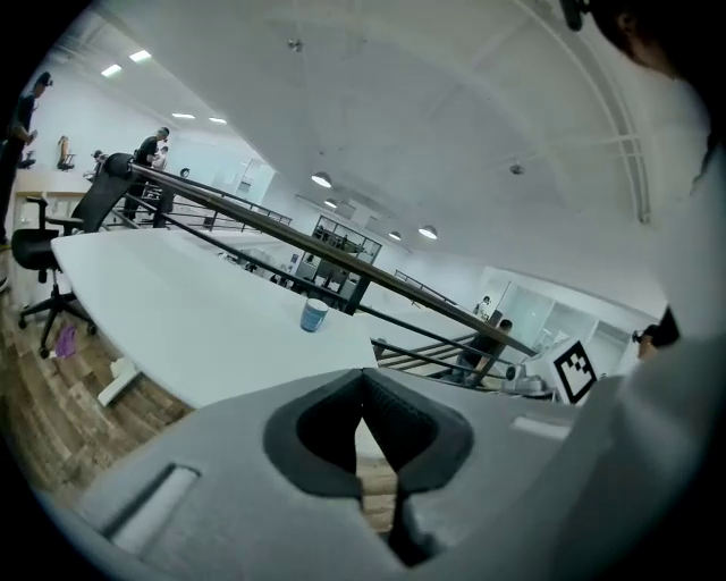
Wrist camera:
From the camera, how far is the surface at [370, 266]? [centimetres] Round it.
88 centimetres
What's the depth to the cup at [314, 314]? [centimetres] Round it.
51 centimetres
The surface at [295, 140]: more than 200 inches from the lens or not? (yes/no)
No
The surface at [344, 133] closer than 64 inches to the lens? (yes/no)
No
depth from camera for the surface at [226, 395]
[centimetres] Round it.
22 centimetres
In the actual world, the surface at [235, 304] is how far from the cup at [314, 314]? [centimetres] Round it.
25 centimetres
